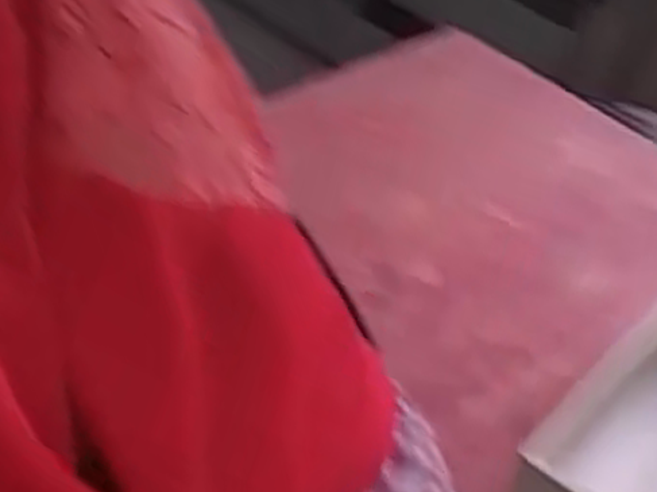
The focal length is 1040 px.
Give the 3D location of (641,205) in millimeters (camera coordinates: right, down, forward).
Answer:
(345, -45, 1127)

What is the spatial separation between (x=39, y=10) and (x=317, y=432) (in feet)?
0.48

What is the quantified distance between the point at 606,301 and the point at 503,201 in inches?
7.04

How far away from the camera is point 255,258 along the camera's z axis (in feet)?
0.86

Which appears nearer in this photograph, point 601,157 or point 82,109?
point 82,109

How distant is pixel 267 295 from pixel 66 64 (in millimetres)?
89

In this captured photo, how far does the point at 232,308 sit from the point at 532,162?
38.74 inches

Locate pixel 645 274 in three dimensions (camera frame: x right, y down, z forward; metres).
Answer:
(0.325, 0.029, 1.045)

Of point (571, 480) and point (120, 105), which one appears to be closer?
point (120, 105)

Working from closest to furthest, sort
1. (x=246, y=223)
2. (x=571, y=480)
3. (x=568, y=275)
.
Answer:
(x=246, y=223) → (x=571, y=480) → (x=568, y=275)

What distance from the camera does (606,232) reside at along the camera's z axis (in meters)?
1.10

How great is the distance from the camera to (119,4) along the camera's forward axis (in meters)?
0.21

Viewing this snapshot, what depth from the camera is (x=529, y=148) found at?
47.97 inches

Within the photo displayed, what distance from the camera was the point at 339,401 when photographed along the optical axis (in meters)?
0.30

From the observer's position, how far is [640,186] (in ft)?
3.80

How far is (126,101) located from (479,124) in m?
1.08

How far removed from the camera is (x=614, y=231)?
110.2 cm

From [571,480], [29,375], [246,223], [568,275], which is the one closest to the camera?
[29,375]

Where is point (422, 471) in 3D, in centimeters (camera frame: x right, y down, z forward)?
(2.9, 6.9, 31.4)

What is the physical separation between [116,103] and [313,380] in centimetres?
10.9

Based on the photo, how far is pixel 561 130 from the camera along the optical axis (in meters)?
1.23

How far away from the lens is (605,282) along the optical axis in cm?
104.2
